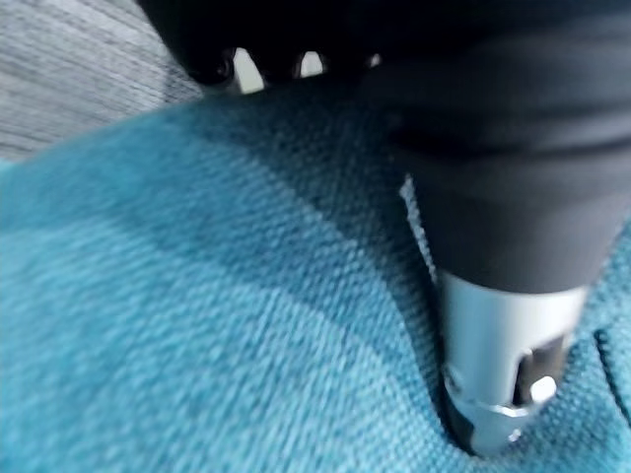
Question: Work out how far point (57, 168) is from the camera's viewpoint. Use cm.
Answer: Roughly 7.4 centimetres.

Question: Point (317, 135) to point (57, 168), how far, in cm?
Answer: They're about 6.4 centimetres apart.

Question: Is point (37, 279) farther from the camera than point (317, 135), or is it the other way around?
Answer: Farther: point (317, 135)

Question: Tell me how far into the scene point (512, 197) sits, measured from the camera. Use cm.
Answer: 5.1 centimetres from the camera.

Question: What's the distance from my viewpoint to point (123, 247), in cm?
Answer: Roughly 6.6 centimetres.

